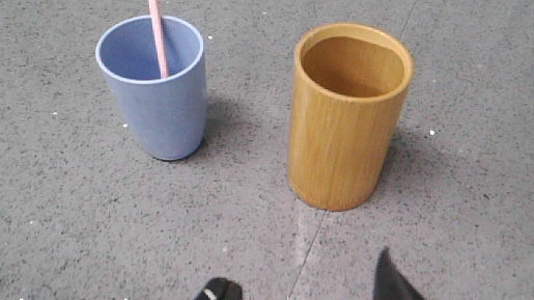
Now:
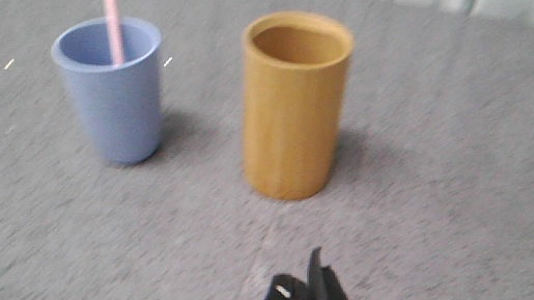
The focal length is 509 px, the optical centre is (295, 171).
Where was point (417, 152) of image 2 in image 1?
[471, 158]
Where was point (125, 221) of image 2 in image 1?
[171, 225]
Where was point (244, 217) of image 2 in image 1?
[288, 227]
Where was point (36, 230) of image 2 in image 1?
[85, 231]
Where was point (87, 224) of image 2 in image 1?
[134, 227]
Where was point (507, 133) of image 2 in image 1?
out of view
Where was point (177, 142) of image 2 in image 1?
[222, 136]
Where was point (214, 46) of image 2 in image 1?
[260, 17]
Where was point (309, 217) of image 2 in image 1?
[355, 231]
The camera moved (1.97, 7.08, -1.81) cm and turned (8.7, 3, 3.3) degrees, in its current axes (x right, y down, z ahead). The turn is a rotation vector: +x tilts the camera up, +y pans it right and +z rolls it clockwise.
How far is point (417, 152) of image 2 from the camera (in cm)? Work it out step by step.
In image 1: (471, 158)
Lens distortion: small
Corrected for the turn = (471, 158) rotated by (-8.7, -3, -3.3) degrees = (444, 226)
Disparity in y = 226 - 152 = 74 px
Pixels from centre = 226 - 171 = 55 px
Depth = (focal length · move down - pixels from centre · move ahead) / disparity = (509 · 7.08 - 55 · (-1.81)) / 74 = (3603.72 - (-99.55)) / 74 = 3703.27 / 74 = 50.0 cm
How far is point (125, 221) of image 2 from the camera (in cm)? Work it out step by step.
In image 1: (171, 225)
Lens distortion: small
Corrected for the turn = (171, 225) rotated by (-8.7, -3, -3.3) degrees = (144, 315)
Disparity in y = 315 - 221 = 94 px
Pixels from centre = 315 - 171 = 144 px
Depth = (focal length · move down - pixels from centre · move ahead) / disparity = (509 · 7.08 - 144 · (-1.81)) / 94 = (3603.72 - (-260.64)) / 94 = 3864.36 / 94 = 41.1 cm
